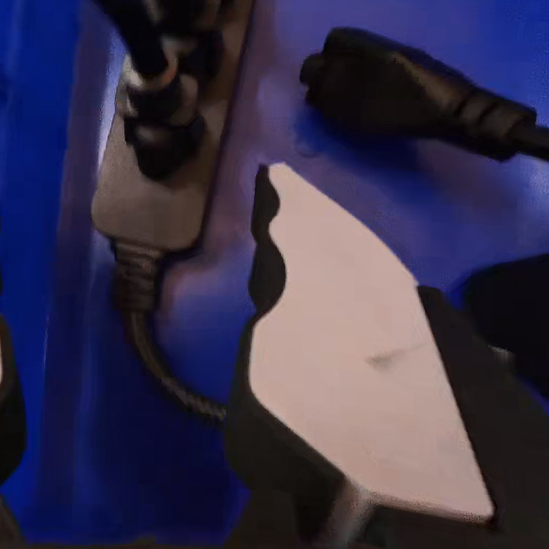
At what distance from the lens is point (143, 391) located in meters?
0.198

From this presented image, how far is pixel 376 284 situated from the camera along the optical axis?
0.099 m

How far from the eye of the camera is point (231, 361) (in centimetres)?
20.2

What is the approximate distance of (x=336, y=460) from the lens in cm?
7.2
